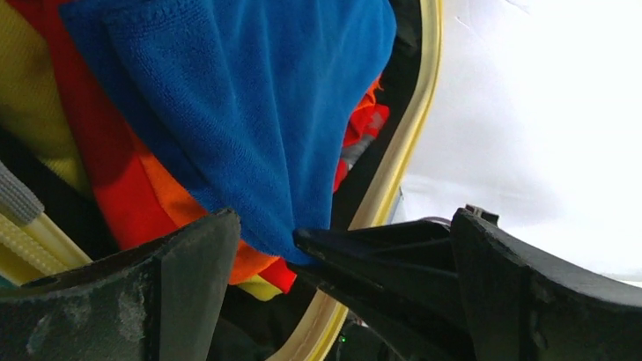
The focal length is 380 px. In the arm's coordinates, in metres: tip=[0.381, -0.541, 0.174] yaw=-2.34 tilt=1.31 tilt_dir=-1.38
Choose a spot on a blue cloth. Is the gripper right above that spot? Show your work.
Blue cloth: at (234, 46)
Going straight down, the gripper lands at: (251, 207)
Gap right in the image ≈ 0.001 m
Gap up in the image ≈ 0.074 m
Image right, in the arm's axes = (cos(yaw), sin(yaw)) = (cos(-2.34), sin(-2.34)) = (-0.696, -0.718)
Image up, in the arm's axes = (-sin(yaw), cos(yaw)) = (0.718, -0.696)
Move = gap right · image right + gap up · image up = 0.001 · (-0.696, -0.718) + 0.074 · (0.718, -0.696) = (0.052, -0.052) m
Goal = tip + move = (0.381, -0.541) + (0.052, -0.052) = (0.433, -0.593) m
Distance to move = √(0.052² + (-0.052)²) = 0.074 m
Lined up (within 0.02 m)? 0.074 ≥ 0.02, so no
